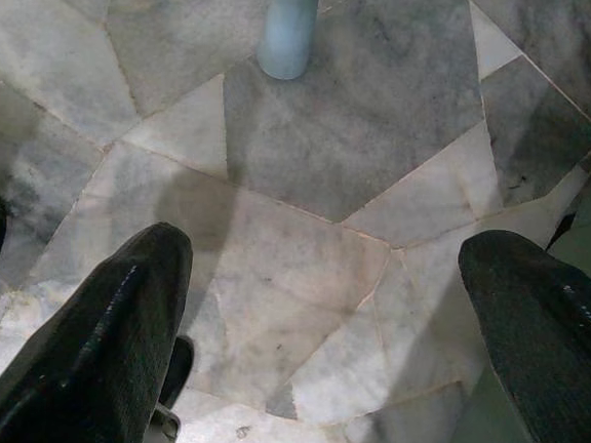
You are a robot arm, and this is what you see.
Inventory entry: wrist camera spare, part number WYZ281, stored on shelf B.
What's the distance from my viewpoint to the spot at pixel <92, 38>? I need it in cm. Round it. Approximately 62 cm.
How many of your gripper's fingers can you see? Two fingers
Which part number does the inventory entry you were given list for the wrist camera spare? WYZ281
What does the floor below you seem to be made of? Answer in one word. Stone
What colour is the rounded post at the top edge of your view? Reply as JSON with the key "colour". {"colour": "light blue"}
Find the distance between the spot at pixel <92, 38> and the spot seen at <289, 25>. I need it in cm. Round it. About 31 cm.
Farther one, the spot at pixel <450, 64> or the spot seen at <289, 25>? The spot at pixel <450, 64> lies farther out.
